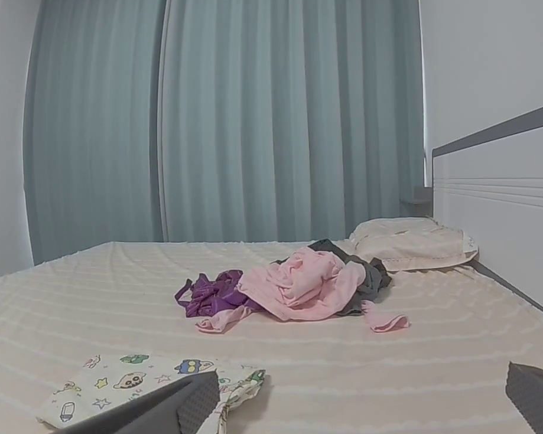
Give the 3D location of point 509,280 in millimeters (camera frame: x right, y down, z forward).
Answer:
(598, 166, 615)

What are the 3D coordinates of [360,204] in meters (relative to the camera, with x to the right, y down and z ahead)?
(0.539, -0.081, 1.823)

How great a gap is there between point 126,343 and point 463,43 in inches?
54.02

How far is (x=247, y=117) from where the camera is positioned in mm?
1892

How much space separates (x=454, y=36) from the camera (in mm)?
976

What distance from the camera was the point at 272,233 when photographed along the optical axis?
75.21 inches

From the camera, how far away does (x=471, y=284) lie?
2.363ft

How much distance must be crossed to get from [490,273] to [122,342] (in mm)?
960

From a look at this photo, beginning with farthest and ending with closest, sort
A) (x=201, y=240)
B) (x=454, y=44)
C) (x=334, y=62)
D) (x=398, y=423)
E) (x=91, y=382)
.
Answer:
(x=201, y=240), (x=334, y=62), (x=454, y=44), (x=91, y=382), (x=398, y=423)

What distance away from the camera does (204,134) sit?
77.38 inches

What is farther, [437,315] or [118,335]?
[118,335]

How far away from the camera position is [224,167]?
6.411ft

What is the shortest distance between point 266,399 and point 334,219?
4.823ft

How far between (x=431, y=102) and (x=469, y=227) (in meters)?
0.88

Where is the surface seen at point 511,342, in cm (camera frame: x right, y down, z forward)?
(42.8, 23.7, 41.9)

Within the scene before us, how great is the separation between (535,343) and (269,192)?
1620mm

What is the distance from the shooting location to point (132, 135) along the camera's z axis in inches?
82.35

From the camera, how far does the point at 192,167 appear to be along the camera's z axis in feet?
6.61

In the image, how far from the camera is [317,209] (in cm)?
183.1

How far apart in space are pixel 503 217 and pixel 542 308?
28.6 centimetres

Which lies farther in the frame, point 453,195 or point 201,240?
point 201,240

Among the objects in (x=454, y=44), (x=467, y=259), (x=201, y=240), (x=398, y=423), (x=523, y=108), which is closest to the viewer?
(x=398, y=423)
